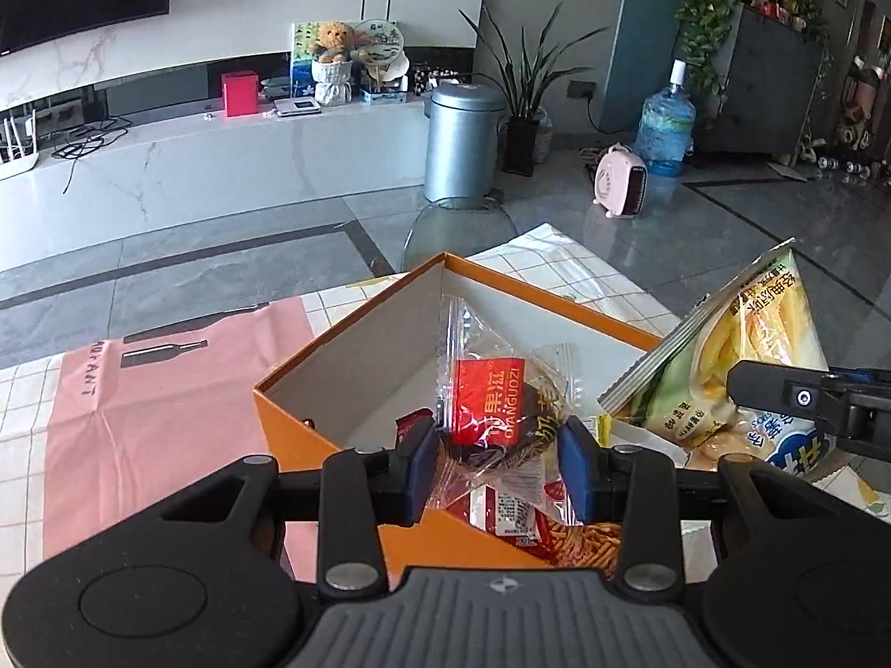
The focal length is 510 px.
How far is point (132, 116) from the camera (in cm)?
136.5
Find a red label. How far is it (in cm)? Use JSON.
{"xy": [495, 409], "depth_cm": 14.0}
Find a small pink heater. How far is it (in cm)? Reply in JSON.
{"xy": [623, 184], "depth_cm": 178.4}
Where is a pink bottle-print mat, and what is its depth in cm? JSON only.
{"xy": [160, 391], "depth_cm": 39.0}
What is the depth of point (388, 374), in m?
0.419
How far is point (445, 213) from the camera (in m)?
1.712
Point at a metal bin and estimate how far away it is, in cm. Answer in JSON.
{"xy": [460, 139], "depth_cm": 162.4}
